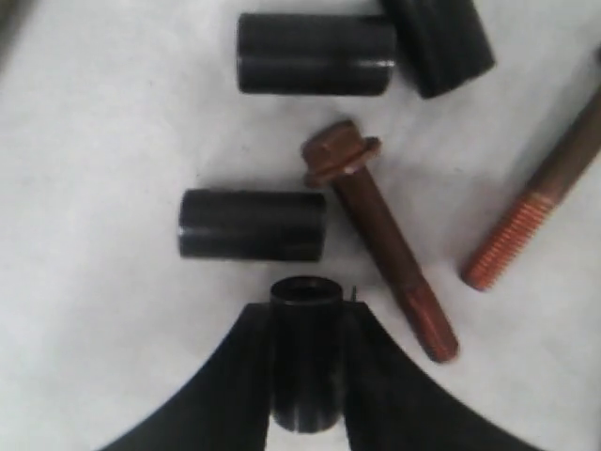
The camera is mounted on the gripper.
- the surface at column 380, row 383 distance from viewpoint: 7.8 cm
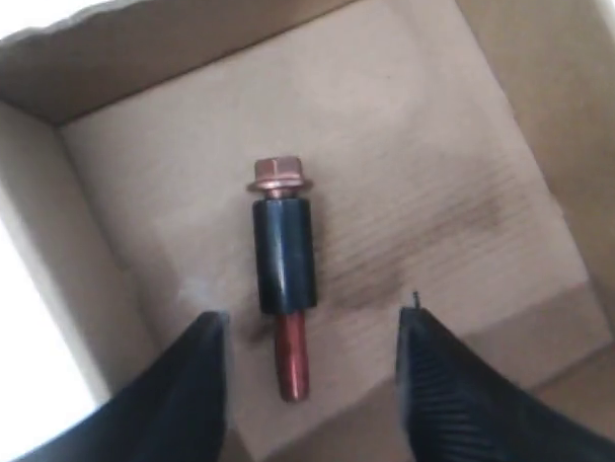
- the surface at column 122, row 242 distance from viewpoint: 13.9 cm
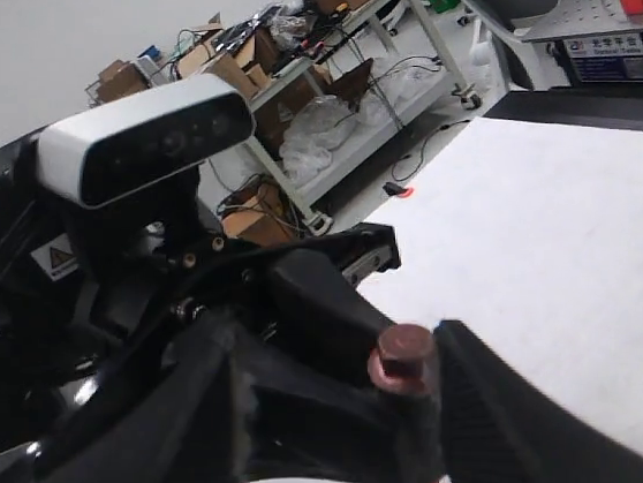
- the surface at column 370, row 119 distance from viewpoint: 286.7 cm
